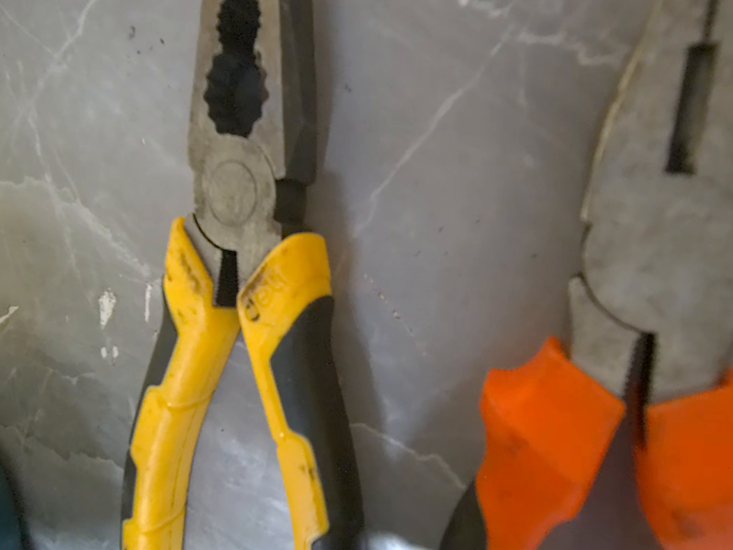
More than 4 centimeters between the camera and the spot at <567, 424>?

yes

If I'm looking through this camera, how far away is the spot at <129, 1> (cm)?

It's 12.6 centimeters away.

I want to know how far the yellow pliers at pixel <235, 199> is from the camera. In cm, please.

That's 9.3 centimeters.

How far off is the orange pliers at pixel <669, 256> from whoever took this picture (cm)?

The orange pliers at pixel <669, 256> sits about 7.0 centimeters away.

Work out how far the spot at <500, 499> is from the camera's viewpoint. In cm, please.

I'd estimate 7.7 centimeters.

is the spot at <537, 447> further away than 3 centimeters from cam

yes

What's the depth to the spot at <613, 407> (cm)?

7.2 centimeters or so.

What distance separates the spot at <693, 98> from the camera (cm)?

Roughly 7.1 centimeters from the viewpoint.

